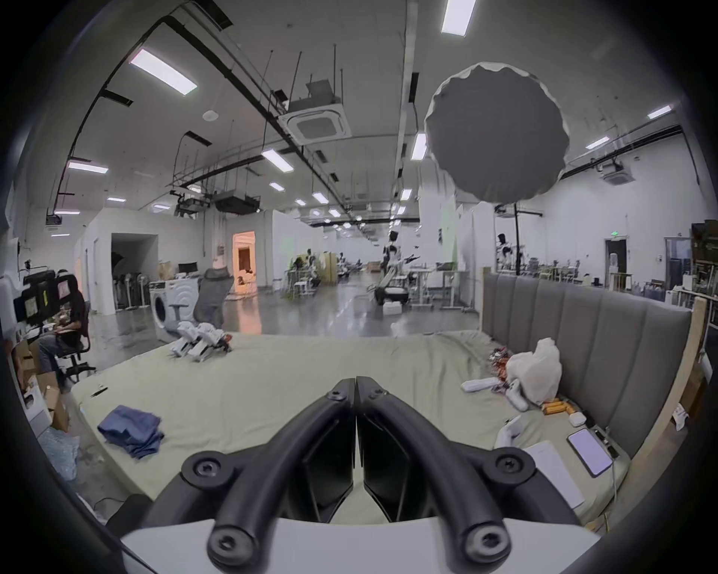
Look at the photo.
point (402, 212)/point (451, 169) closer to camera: Point (451, 169)
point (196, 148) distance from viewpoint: 4752 millimeters
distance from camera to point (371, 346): 1079 millimeters
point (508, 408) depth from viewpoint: 469 millimeters
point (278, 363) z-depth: 897 millimeters
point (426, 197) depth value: 5835 millimeters
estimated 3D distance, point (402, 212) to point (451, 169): 6841 millimeters
